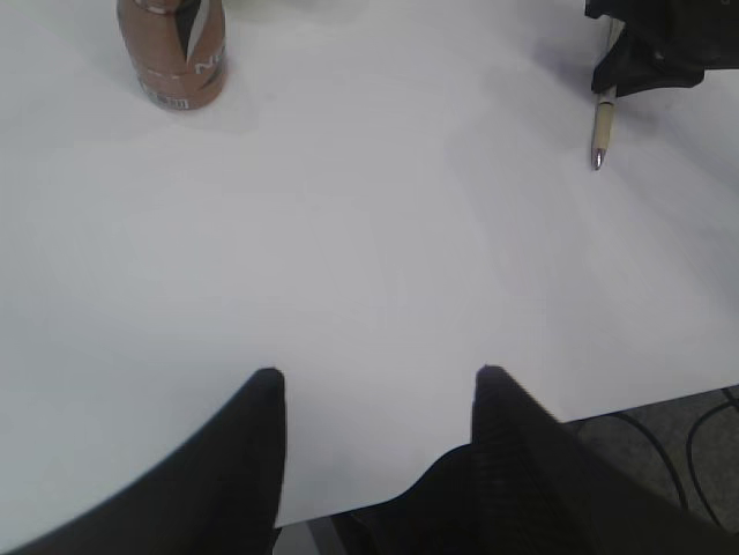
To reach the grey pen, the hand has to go right.
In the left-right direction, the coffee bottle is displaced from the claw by 4.1 in to the left.
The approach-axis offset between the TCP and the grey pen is 14.3 in.
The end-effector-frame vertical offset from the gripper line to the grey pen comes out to 1.1 in up.
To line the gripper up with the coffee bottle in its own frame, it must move 2.9 in up.
